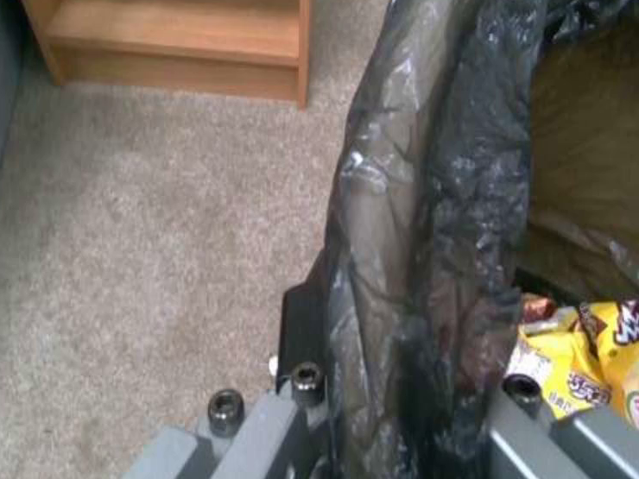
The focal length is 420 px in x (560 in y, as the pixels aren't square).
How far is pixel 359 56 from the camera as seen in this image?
2.591ft

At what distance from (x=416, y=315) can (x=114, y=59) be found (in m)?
0.729

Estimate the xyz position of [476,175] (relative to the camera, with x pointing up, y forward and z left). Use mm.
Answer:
(12, 112, -41)

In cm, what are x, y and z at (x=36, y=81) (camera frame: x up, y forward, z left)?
(20.0, 70.1, 47.7)

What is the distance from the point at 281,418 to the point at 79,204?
0.608 m

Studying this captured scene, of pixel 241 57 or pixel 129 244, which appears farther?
pixel 241 57

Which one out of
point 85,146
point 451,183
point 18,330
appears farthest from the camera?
point 85,146

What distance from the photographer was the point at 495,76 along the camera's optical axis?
11.5cm

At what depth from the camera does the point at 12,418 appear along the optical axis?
45.4 centimetres

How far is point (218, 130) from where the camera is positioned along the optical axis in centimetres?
67.9

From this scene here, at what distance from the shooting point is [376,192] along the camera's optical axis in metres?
0.104

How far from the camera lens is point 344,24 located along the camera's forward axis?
834 millimetres

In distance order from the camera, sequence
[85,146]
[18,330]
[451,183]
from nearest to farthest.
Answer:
[451,183]
[18,330]
[85,146]

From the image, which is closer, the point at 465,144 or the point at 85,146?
the point at 465,144

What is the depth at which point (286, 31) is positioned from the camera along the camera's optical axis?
689 millimetres

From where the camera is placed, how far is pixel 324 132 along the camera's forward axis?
0.691 m

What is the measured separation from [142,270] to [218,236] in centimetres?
10.5

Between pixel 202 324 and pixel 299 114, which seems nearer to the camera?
pixel 202 324

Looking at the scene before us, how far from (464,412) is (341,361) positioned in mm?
28

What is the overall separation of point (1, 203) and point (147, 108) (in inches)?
9.25

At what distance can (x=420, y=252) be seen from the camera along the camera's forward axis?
0.342 ft

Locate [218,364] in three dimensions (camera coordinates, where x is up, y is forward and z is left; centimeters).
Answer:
(-11.2, 49.8, 12.1)

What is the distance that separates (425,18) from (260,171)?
21.61 inches
